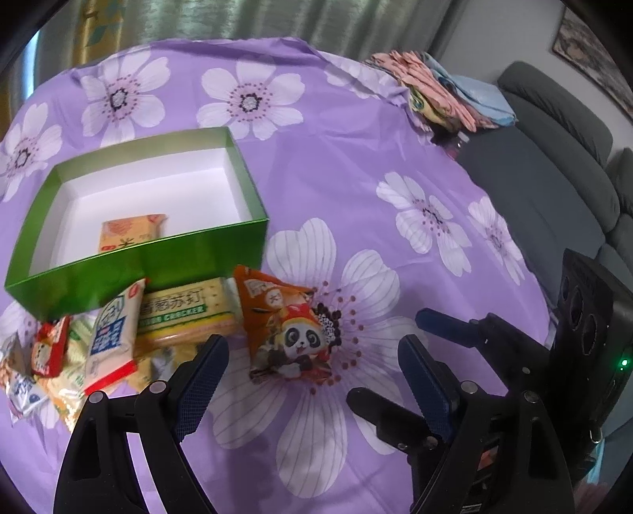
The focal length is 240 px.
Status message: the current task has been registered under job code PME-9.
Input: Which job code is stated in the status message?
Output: Job code PME-9
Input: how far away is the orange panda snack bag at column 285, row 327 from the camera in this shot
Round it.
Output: 15 cm.
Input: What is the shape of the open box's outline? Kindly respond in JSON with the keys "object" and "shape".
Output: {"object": "open box", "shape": "rectangular"}
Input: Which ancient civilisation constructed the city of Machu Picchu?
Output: The Inca civilisation
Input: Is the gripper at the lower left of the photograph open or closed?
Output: The gripper appears to be open.
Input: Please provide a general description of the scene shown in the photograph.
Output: A surface covered with a purple floral cloth holds an open box and an assortment of packaged snacks. Black robotic grippers extend into view from the lower part of the image. A dark grey sofa with a pile of folded or crumpled fabric stands in the background.
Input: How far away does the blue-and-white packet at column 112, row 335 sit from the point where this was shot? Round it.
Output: 11 cm.
